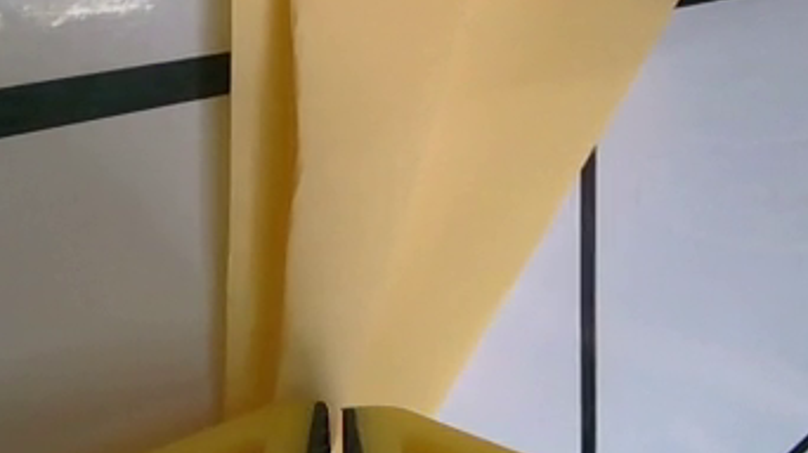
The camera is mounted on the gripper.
<question>My hand camera: how far up or down to the paper located at <445, 79> from my aim?</question>
<answer>I'd say 1 inch up.</answer>
<question>Say whether the arm needs to shift left or right to align with the paper located at <445, 79>.</question>
<answer>My answer: right.</answer>
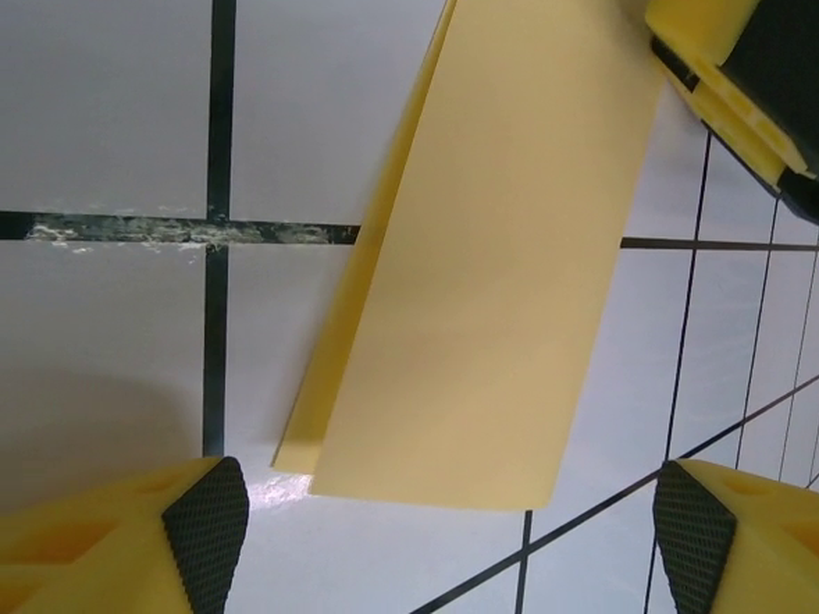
<question>Say whether the arm needs to shift left or right to align with the two-layer rectangle located at <501, 252>.</question>
<answer>My answer: right.</answer>
